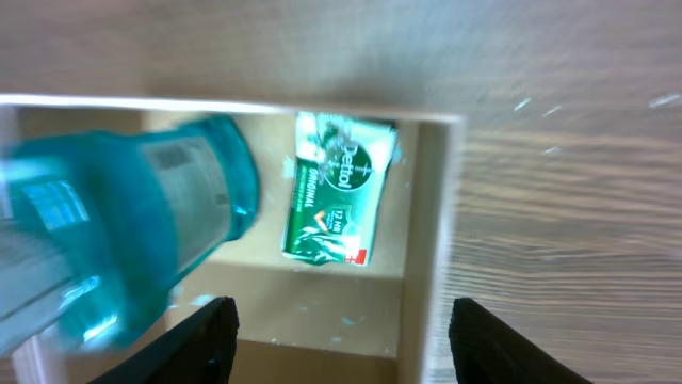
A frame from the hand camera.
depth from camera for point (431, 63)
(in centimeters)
Looks like 20.9 centimeters.
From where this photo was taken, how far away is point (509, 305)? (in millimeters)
Looks like 240 millimeters.
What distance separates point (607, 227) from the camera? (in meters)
Point (607, 227) sits about 0.219 meters away.
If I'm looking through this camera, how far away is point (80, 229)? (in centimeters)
I'd say 11.1 centimeters.
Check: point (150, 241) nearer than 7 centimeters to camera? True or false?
False
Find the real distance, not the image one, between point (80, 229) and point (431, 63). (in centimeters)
Just about 19.3 centimeters.
